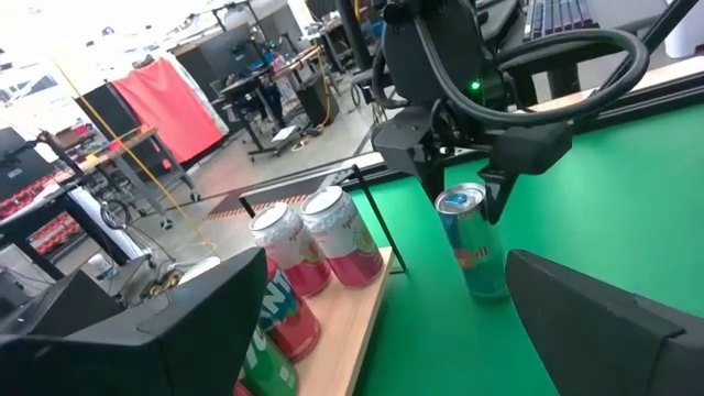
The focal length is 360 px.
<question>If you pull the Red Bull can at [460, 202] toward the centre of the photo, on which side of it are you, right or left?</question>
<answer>left</answer>
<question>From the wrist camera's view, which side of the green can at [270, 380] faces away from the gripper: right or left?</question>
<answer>left</answer>
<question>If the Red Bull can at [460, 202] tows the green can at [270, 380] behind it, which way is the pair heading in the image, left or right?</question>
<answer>right</answer>
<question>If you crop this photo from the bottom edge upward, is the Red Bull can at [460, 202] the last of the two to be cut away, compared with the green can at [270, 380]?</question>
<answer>yes</answer>
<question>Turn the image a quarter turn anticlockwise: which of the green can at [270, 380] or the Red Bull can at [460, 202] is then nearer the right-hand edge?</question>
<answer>the green can</answer>
